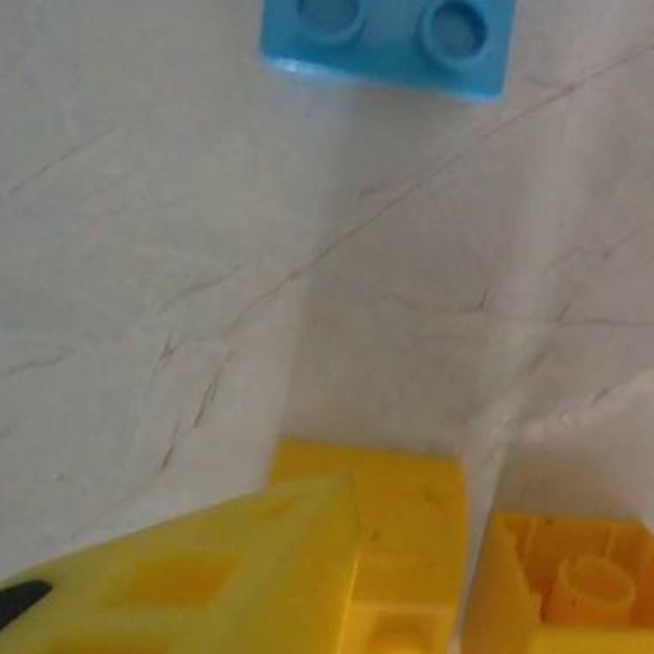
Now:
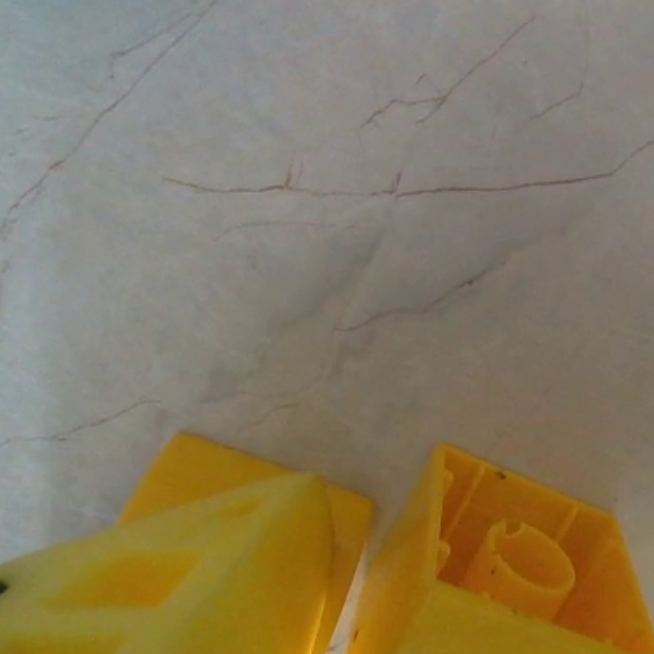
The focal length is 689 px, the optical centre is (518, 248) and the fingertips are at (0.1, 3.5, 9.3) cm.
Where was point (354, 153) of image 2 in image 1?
[535, 288]
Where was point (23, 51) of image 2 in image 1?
[290, 181]
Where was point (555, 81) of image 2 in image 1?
out of view
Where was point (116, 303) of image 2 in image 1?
[323, 394]
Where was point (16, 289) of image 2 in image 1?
[234, 376]
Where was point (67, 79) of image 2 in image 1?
[321, 207]
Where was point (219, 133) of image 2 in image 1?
[434, 263]
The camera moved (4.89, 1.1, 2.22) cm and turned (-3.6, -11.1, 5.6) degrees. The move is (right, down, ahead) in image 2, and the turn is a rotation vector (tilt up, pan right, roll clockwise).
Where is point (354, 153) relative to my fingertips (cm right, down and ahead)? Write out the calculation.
In image 1: (535, 288)
Lens distortion: small
With the camera's turn undone = (535, 288) rotated by (3.6, 11.1, -5.6) degrees = (672, 237)
Parallax in x = 672 − 354 = 318 px
Pixels from centre = 672 − 518 = 154 px
Depth = (focal length × move right − pixels from centre × move ahead) / parallax = (689 × 4.89 − 154 × 2.22) / 318 = (3369.21 − 341.88) / 318 = 3027.33 / 318 = 9.5 cm
Right of the camera = (x − centre x) × depth / focal length = (354 − 518) × 9.5 / 689 = -2.3 cm
Down from the camera = (y − centre y) × depth / focal length = (153 − 248) × 9.5 / 689 = -1.3 cm
Offset = (right, down, depth) − fingertips = (-2.3, -1.3, 9.5) − (0.1, 3.5, 9.3) = (-2.4, -4.8, 0.2) cm
Between the fingers? no
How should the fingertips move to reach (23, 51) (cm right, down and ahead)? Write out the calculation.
In image 1: (290, 181)
Lens distortion: small
With the camera's turn undone = (290, 181) rotated by (3.6, 11.1, -5.6) degrees = (422, 156)
Parallax in x = 422 − 23 = 399 px
Pixels from centre = 422 − 518 = -96 px
Depth = (focal length × move right − pixels from centre × move ahead) / parallax = (689 × 4.89 − (-96) × 2.22) / 399 = (3369.21 − (-213.12)) / 399 = 3582.33 / 399 = 9.0 cm
Right of the camera = (x − centre x) × depth / focal length = (23 − 518) × 9.0 / 689 = -6.5 cm
Down from the camera = (y − centre y) × depth / focal length = (51 − 248) × 9.0 / 689 = -2.6 cm
Offset = (right, down, depth) − fingertips = (-6.5, -2.6, 9.0) − (0.1, 3.5, 9.3) = (-6.6, -6.1, -0.3) cm
Between the fingers? no
